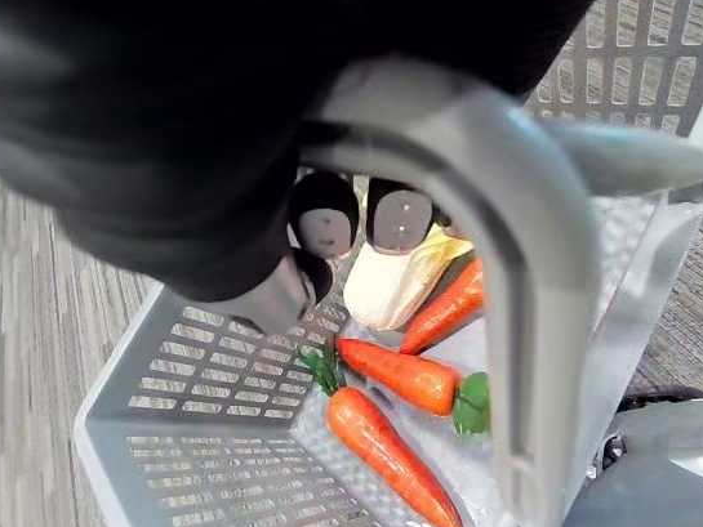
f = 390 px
| sensor-to-point at [376, 125] distance | 5.6cm |
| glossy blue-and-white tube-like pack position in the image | Can't see any glossy blue-and-white tube-like pack |
| light-grey basket in frame | Yes |
| the point at [508, 468] depth from viewpoint | 8.2cm |
